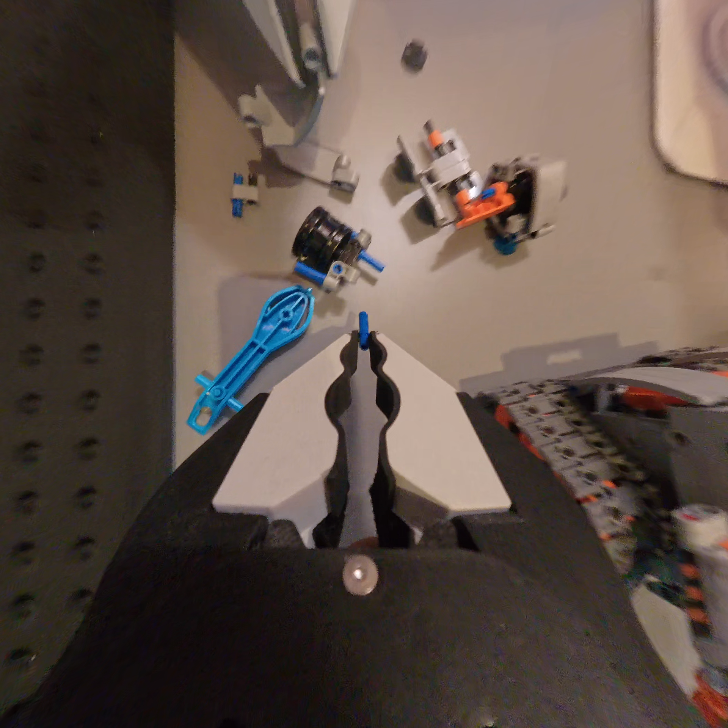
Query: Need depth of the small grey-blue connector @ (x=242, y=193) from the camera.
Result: about 6.8 inches
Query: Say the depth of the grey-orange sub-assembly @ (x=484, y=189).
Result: about 7.7 inches
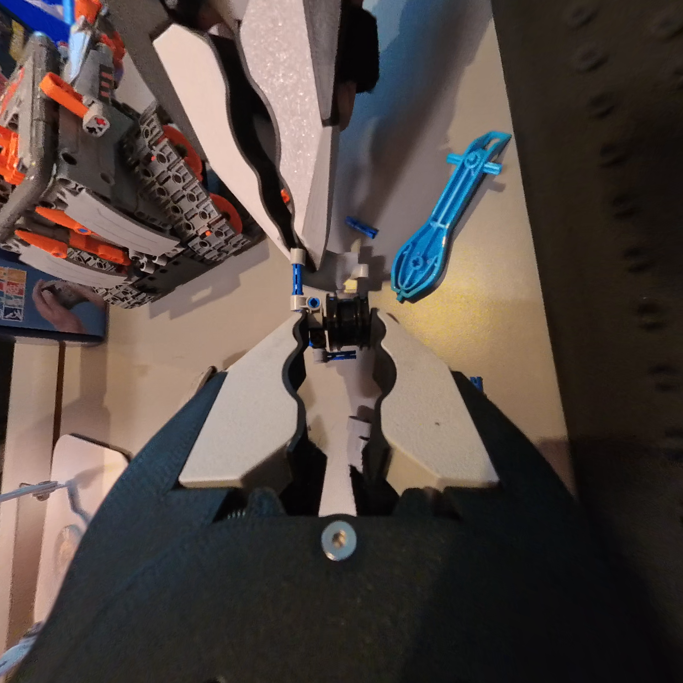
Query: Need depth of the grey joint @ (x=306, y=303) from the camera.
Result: about 5.4 inches
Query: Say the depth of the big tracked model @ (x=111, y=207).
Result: about 6.2 inches
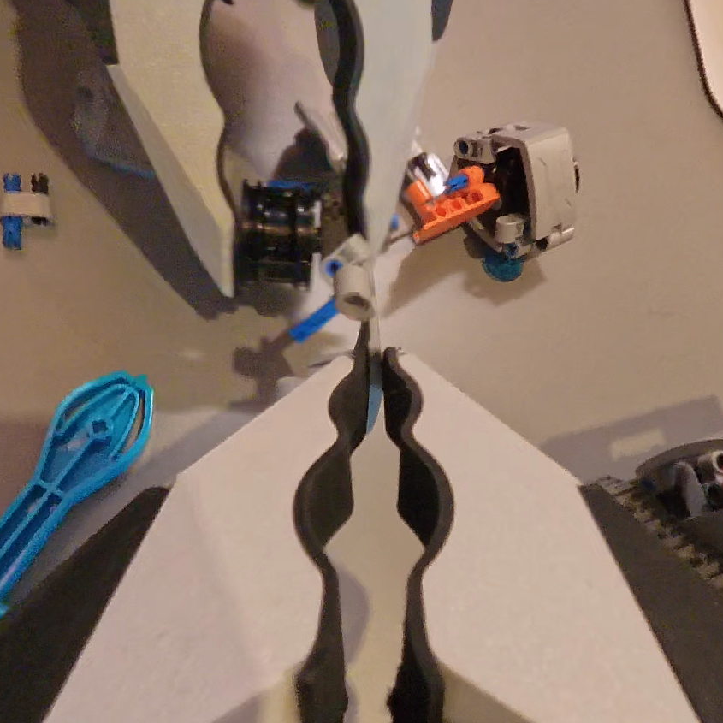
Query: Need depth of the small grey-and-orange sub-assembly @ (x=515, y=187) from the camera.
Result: about 9.9 inches
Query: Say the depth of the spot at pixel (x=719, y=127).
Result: about 13.1 inches
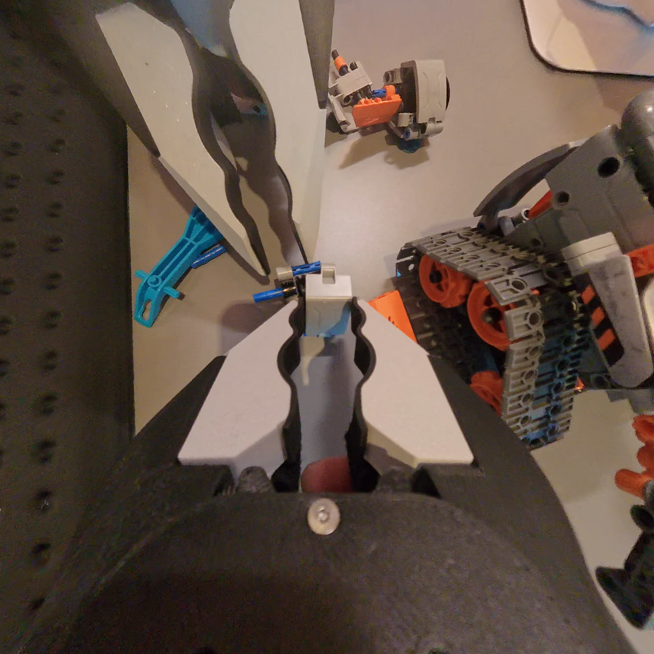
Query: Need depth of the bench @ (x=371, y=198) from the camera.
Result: about 7.8 inches
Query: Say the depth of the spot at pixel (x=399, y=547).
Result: about 1.8 inches
